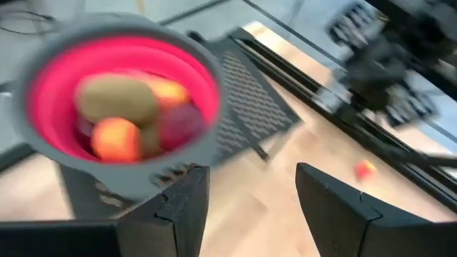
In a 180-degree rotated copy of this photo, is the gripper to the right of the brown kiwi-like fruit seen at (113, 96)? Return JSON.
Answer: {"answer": "no"}
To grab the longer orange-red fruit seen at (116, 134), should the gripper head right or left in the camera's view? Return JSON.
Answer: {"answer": "left"}
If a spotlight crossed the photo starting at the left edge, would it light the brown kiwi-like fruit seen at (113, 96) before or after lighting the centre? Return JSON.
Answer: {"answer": "before"}
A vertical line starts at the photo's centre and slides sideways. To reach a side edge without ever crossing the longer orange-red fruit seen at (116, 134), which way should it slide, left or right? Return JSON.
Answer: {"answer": "right"}
